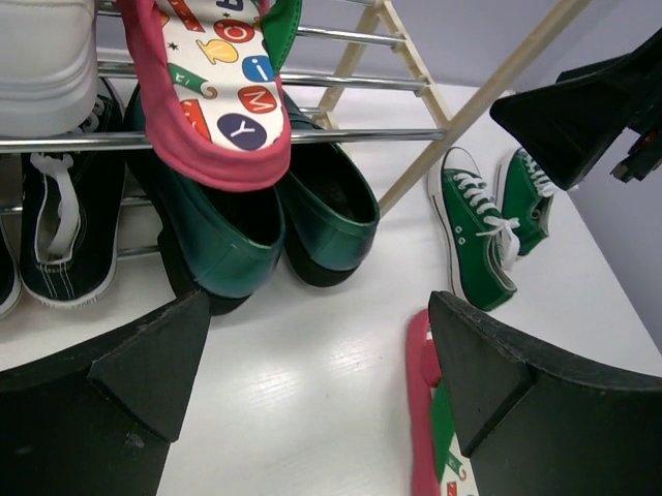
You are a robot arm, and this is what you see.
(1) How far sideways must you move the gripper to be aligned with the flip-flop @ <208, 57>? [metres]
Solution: Estimate: 0.068 m to the left.
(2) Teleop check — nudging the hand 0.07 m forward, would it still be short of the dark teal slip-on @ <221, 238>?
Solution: Yes
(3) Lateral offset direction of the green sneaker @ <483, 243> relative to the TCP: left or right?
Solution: It's right for the green sneaker @ <483, 243>.
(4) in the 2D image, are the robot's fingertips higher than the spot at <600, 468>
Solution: Yes.
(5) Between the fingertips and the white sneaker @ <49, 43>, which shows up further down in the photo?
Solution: The fingertips are further down in the photo.
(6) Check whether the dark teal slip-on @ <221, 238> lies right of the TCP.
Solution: No
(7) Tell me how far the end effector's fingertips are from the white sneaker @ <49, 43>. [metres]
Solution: Close to 0.178 m.
